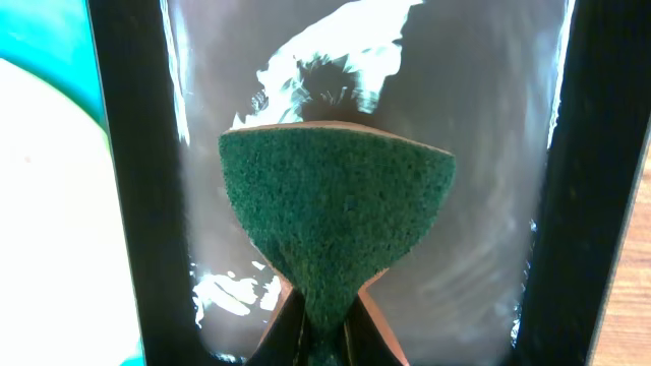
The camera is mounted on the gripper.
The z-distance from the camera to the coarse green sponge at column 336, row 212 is three inches.
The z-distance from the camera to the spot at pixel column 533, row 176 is six inches.
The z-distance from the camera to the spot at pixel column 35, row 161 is six inches.
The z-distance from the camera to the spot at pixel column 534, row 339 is six inches.
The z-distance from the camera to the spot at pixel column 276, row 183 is three inches.
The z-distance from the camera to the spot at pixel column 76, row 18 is five inches.
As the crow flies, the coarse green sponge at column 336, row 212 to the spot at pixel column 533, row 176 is five inches.
